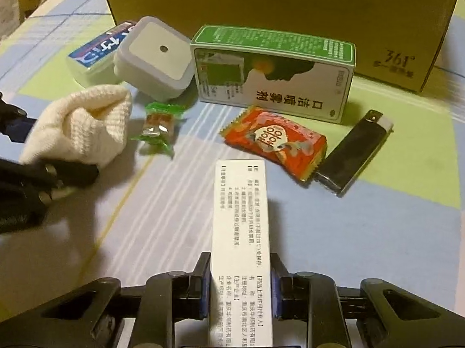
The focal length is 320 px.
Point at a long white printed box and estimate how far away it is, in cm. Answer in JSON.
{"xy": [240, 310], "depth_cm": 11.2}
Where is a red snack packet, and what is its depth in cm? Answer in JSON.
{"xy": [268, 135], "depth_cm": 20.5}
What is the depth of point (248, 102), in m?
0.24
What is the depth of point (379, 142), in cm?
21.0
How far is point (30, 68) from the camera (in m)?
0.31
